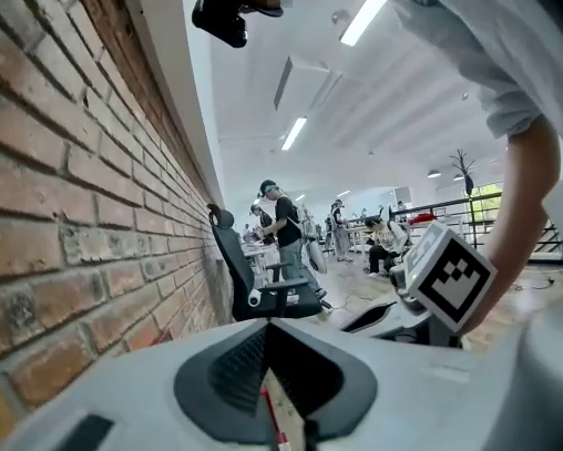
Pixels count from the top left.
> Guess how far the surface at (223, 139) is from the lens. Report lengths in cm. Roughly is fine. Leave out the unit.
296
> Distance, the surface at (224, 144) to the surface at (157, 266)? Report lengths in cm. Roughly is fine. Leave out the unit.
346
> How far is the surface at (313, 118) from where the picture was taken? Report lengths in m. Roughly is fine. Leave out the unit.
3.24
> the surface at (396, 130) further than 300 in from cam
No
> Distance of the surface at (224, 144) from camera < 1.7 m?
No
